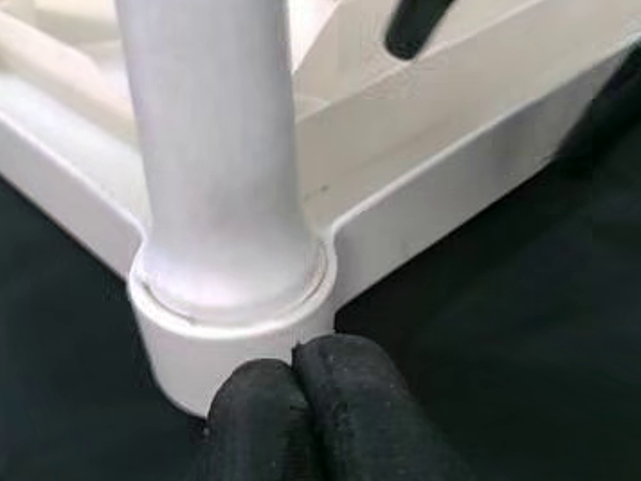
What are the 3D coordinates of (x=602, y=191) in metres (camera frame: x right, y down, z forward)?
(0.105, -0.018, 0.287)

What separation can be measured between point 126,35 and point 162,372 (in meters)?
0.09

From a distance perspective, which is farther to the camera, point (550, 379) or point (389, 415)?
point (550, 379)

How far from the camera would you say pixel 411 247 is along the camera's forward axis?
24.7 centimetres

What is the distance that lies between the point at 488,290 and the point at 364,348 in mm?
163

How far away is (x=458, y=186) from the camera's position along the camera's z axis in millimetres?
249

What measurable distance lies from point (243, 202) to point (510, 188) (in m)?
0.13

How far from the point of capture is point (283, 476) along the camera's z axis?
0.211 feet

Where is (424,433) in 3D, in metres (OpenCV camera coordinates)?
(0.010, 0.019, 0.073)

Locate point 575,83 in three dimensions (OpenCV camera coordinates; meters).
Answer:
(0.090, -0.055, 0.275)

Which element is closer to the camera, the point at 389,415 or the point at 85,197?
the point at 389,415

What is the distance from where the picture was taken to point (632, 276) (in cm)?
25.3

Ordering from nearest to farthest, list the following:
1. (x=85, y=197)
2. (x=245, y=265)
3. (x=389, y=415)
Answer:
(x=389, y=415), (x=245, y=265), (x=85, y=197)

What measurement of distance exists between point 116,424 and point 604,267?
168 mm

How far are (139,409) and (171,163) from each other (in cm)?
8.1

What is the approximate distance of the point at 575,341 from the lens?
0.23 metres

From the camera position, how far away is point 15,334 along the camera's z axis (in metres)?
0.23

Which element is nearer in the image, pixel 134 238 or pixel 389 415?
pixel 389 415

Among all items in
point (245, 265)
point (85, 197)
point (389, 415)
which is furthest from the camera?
point (85, 197)

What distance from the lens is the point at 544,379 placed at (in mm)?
219

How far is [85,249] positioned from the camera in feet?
0.88

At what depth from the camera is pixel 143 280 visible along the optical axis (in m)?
0.20
